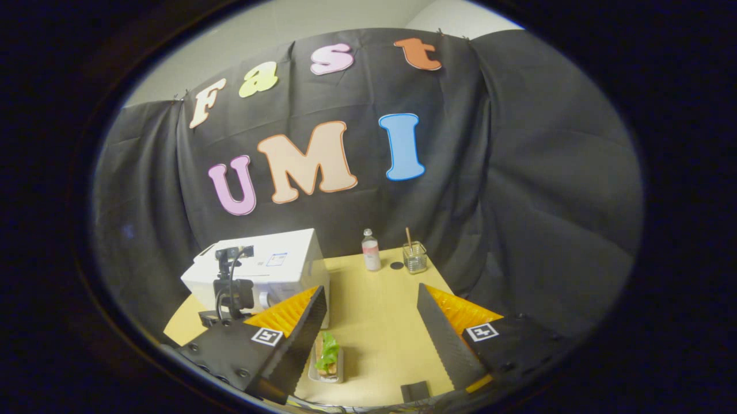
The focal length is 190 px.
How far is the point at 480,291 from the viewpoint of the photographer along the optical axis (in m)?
0.86

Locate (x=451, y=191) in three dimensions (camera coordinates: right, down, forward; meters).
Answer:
(0.355, -0.104, 0.736)

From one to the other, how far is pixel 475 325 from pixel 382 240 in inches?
29.14

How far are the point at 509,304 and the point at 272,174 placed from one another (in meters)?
1.34

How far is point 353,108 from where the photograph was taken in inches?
22.81

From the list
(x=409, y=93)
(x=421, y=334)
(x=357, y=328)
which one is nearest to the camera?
(x=421, y=334)

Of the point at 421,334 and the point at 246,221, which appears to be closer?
the point at 421,334

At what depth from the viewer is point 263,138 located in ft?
1.96

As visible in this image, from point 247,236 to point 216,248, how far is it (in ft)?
0.89

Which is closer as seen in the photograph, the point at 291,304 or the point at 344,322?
the point at 291,304

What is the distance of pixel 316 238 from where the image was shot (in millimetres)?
602

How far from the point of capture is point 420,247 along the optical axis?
66.4 cm

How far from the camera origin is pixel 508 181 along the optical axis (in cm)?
60.1

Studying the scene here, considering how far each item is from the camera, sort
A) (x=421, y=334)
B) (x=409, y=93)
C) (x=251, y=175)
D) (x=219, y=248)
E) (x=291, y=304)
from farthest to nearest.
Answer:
1. (x=251, y=175)
2. (x=409, y=93)
3. (x=219, y=248)
4. (x=421, y=334)
5. (x=291, y=304)

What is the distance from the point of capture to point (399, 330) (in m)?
0.40

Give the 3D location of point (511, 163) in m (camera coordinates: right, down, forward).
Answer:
(0.585, -0.232, 0.566)

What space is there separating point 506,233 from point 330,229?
2.595 feet

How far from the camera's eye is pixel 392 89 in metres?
0.56

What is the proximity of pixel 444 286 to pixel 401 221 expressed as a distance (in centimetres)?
35.8

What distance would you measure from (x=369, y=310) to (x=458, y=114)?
89.1cm

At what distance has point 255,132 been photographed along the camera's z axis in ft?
1.92

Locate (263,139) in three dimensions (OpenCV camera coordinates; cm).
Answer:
(-42.6, -33.4, 59.9)
